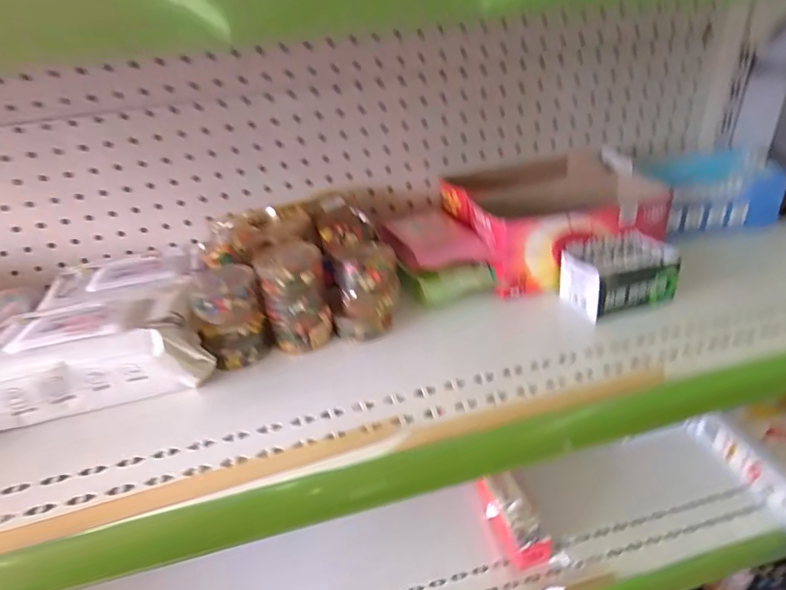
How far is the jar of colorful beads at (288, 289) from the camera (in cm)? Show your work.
Endpoints: (283, 242), (314, 350)
Real size ≈ 10.6 cm
Size in pixels = √((314 − 283)² + (350 − 242)²) = 112 px
Focal length ≈ 470 px
Distance from the camera = focal length × real size / size in pixels = 470 × 10.6 / 112 = 44.5 cm
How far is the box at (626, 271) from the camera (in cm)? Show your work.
Endpoints: (559, 287), (680, 263)
Real size ≈ 12.0 cm
Size in pixels = √((680 − 559)² + (287 − 263)²) = 123 px
Distance from the camera = focal length × real size / size in pixels = 470 × 12.0 / 123 = 45.9 cm
